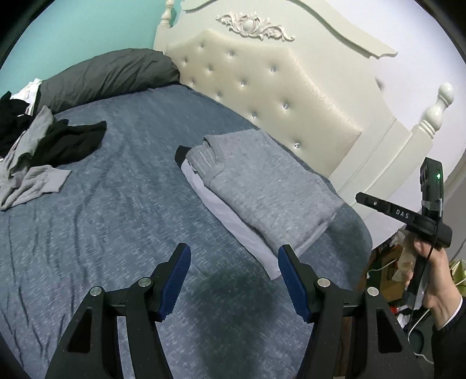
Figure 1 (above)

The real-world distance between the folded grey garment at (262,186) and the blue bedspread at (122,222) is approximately 279 millimetres.
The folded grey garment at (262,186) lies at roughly 325 millimetres from the camera.
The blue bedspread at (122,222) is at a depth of 302 millimetres.
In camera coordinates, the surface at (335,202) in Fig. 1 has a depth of 344 millimetres.
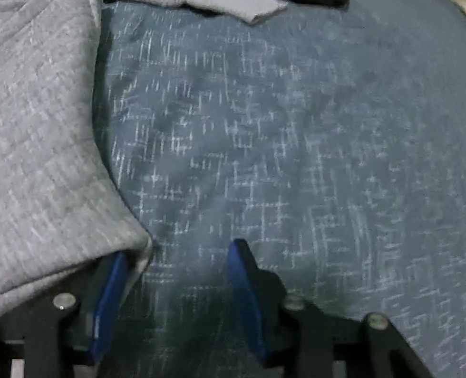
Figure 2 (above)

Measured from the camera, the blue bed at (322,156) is 166 millimetres away.
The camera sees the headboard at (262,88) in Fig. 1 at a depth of 528 millimetres.
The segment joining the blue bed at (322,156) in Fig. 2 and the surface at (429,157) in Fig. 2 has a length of 106 millimetres.
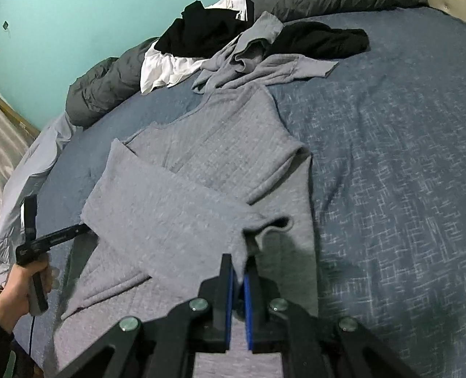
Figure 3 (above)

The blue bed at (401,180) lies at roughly 193 millimetres from the camera.
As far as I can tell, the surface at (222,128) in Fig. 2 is 159 millimetres from the camera.
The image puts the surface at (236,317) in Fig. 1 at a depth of 239 millimetres.
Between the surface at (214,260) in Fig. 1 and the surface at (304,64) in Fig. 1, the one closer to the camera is the surface at (214,260) in Fig. 1.
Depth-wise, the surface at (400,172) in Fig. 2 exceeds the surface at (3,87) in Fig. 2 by 53 millimetres.
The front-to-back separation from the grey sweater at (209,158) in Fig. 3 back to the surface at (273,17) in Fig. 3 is 242 millimetres.
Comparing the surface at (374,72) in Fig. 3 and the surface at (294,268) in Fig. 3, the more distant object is the surface at (374,72) in Fig. 3.
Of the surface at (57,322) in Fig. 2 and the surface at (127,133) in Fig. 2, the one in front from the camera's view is the surface at (57,322) in Fig. 2.
